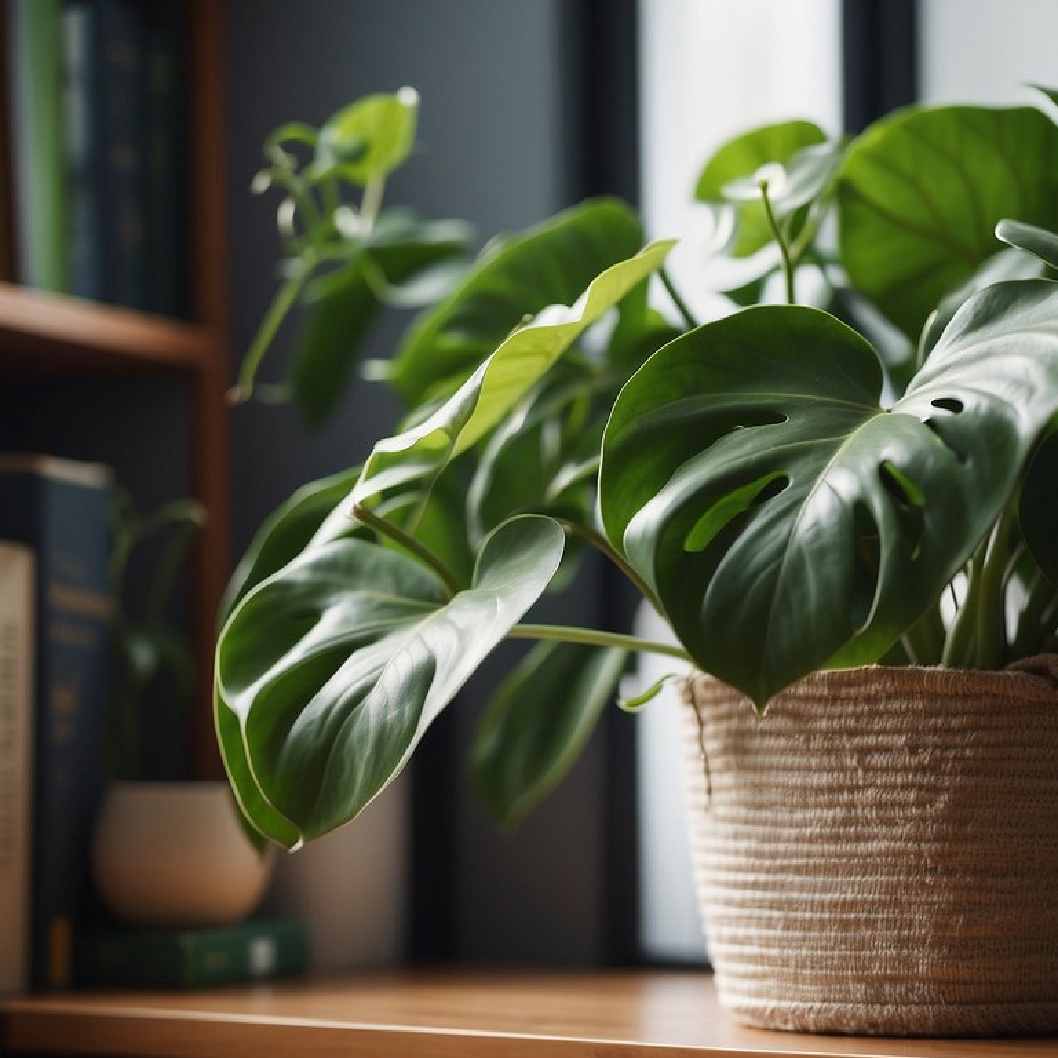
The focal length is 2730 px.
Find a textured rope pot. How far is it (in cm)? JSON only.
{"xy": [948, 846], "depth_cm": 94.3}
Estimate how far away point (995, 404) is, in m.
0.848
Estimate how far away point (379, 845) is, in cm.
125.3
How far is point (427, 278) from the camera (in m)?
1.208
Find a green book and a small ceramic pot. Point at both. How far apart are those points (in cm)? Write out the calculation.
Green book: pixel (193, 955), depth ~ 116.4 cm
Small ceramic pot: pixel (175, 856), depth ~ 117.0 cm
Offset in the image plane ~ 4.2 cm
Depth offset = 117.0 - 116.4 = 0.6 cm
Distance = sqrt(offset in the image plane**2 + depth offset**2) = sqrt(4.2**2 + 0.6**2) = 4.2 cm
